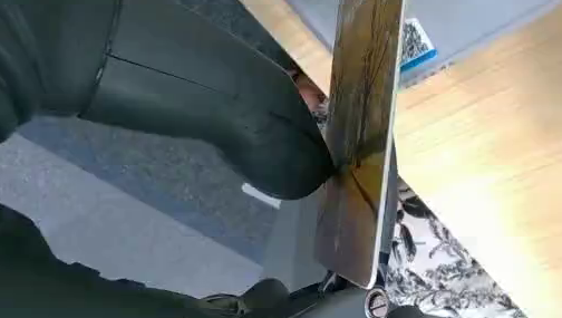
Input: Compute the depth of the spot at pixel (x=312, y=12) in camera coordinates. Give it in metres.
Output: 0.180 metres.
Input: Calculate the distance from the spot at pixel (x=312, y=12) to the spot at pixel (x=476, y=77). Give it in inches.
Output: 3.4 inches.
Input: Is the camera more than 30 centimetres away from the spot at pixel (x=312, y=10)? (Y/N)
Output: N.
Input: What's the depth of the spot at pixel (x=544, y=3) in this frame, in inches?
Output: 6.0 inches.
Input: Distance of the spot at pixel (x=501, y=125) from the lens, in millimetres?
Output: 236 millimetres.
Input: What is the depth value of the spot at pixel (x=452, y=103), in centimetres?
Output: 22.7 centimetres.
